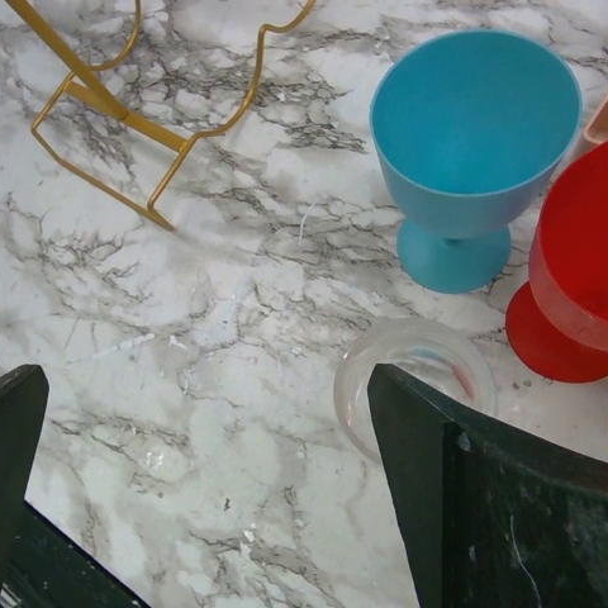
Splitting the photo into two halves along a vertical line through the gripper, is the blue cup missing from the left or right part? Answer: left
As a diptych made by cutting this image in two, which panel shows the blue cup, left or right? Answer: right
